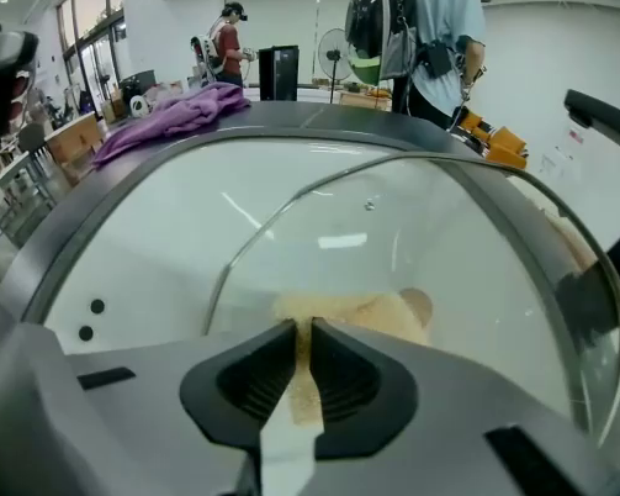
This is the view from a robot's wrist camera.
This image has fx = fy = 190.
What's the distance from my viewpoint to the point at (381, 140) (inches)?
7 inches
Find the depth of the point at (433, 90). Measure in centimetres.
49 centimetres
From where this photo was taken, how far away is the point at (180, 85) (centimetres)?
269 centimetres
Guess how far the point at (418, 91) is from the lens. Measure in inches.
21 inches
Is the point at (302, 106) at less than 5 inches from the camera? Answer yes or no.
No
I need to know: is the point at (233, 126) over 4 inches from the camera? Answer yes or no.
Yes
